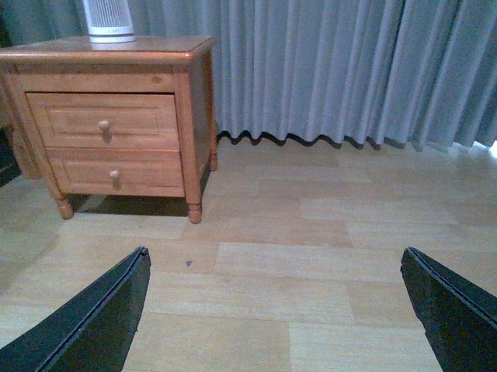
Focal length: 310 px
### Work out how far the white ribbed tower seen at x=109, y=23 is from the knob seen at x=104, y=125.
30.5 centimetres

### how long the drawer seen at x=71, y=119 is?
36.2 centimetres

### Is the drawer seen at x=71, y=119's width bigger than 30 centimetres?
no

